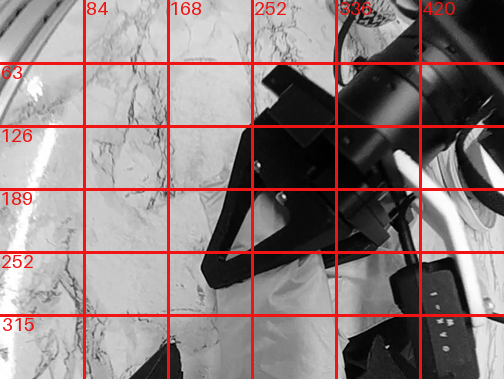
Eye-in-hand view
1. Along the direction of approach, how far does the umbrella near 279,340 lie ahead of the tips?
Approximately 0.024 m
